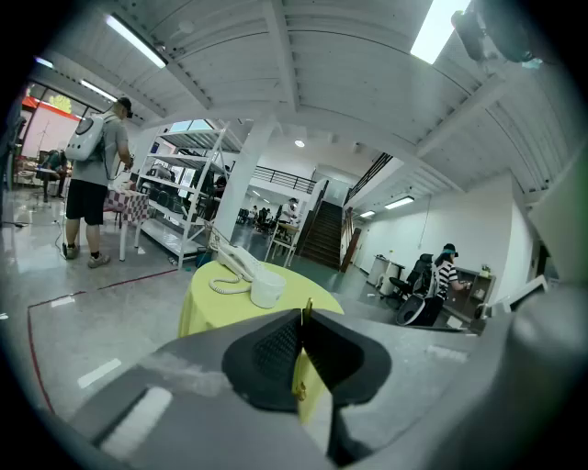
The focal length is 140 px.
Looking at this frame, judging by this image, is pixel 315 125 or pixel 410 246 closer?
pixel 315 125

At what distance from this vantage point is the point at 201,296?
12.23 inches

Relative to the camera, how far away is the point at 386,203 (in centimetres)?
367.8

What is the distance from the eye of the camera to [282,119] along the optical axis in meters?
1.81

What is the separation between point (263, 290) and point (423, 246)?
10.605 feet

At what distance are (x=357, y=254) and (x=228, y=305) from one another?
16.447ft

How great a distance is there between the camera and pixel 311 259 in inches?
142.07

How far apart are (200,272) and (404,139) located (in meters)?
2.68

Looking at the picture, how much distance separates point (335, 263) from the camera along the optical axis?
352.4 centimetres

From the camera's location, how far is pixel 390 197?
133.28 inches

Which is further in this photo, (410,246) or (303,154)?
(303,154)

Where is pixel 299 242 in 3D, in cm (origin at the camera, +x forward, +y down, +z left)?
(354.7, 15.7, -8.7)

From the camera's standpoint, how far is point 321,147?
226.41 inches

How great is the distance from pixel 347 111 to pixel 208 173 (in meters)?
2.05

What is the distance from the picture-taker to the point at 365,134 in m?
1.62

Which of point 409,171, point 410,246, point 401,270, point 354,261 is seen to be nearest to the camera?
point 409,171

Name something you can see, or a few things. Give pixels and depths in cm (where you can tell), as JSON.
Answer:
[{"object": "cup", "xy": [267, 289], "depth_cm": 35.7}, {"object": "thin gold spoon", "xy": [301, 389]}]

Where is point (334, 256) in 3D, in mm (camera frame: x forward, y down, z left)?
(3693, 545, -1046)
